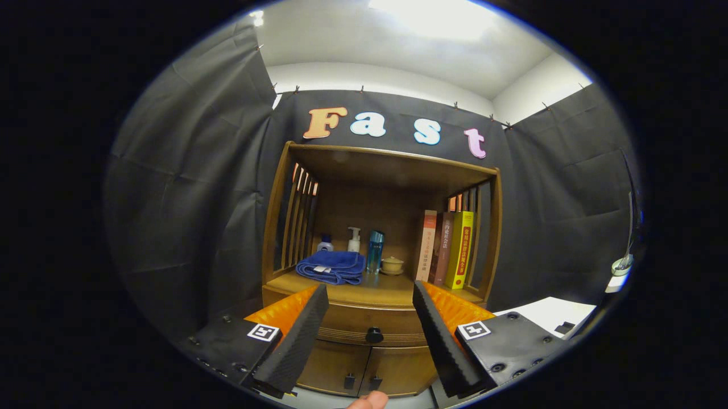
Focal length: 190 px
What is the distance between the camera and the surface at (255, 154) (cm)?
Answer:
105.2 cm
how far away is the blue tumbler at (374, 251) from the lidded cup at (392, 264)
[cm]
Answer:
9.1 cm
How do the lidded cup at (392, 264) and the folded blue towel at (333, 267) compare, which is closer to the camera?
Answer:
the folded blue towel
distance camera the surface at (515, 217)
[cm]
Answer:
108.9 cm
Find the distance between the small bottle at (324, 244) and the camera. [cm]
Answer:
71.5 cm
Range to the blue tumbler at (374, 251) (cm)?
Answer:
69.9 cm
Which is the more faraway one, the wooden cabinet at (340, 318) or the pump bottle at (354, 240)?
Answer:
the pump bottle
